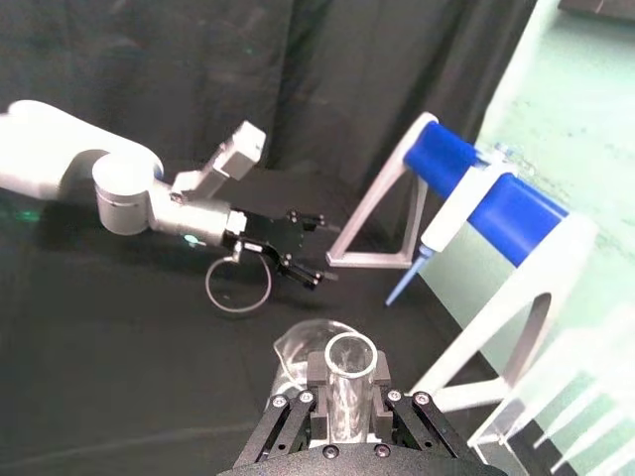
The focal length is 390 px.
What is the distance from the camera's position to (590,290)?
71.7 centimetres

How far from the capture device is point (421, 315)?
615 millimetres

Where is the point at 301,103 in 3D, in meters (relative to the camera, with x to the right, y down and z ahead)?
(-0.034, -0.298, 0.860)

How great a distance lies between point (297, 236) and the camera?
0.499m

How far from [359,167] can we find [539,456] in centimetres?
69.9

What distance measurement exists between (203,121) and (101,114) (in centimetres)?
19.4

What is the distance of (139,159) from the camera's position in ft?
1.468

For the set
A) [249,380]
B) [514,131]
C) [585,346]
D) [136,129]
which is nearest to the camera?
[585,346]

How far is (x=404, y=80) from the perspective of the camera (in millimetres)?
865

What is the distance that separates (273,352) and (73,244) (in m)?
0.324

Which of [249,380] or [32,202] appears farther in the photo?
[32,202]

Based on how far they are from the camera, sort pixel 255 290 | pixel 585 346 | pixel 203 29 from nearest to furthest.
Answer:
pixel 585 346 < pixel 255 290 < pixel 203 29

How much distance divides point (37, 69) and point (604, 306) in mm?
1107

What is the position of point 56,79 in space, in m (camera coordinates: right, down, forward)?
(-0.479, -0.293, 0.711)

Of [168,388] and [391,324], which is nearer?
[168,388]

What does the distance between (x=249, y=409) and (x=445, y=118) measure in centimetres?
76.7

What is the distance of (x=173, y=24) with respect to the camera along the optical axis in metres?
0.701

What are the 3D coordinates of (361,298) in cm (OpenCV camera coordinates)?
(7.1, 9.4, 61.5)

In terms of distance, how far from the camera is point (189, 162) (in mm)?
847

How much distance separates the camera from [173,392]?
406 millimetres

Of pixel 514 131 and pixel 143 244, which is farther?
pixel 514 131

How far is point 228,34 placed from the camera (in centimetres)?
72.9

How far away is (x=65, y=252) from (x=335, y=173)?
0.626 m
